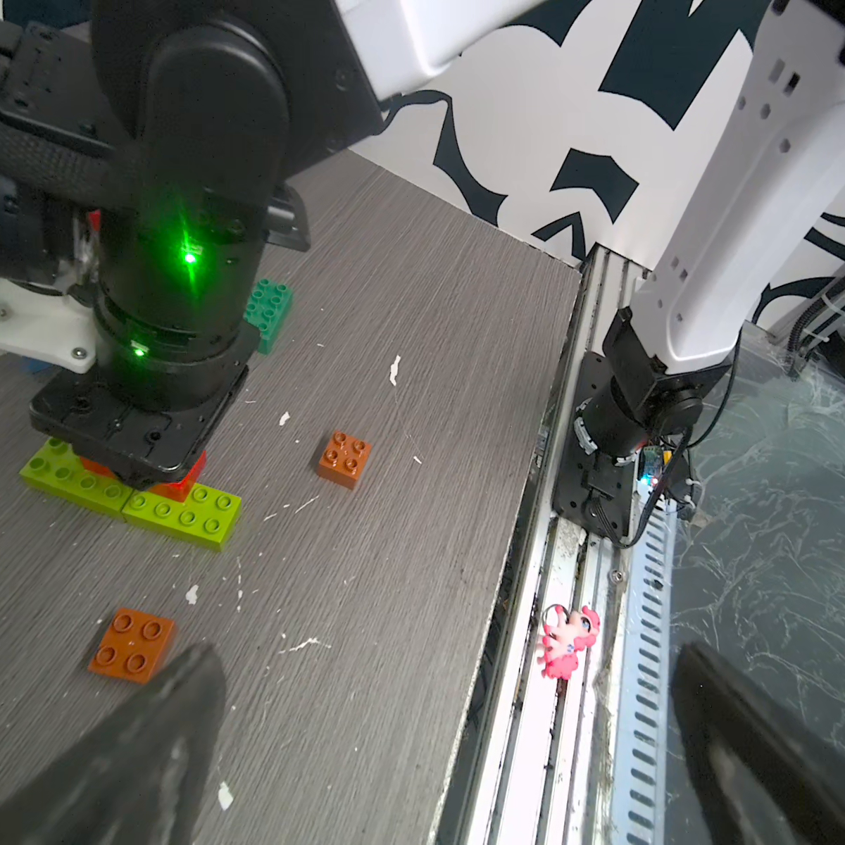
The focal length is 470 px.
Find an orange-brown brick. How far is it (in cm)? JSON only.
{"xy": [139, 635], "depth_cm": 26.8}
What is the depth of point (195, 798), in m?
0.084
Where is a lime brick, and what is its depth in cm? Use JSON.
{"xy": [199, 520], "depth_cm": 31.4}
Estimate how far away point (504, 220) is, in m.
0.705
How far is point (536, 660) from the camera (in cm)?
34.7
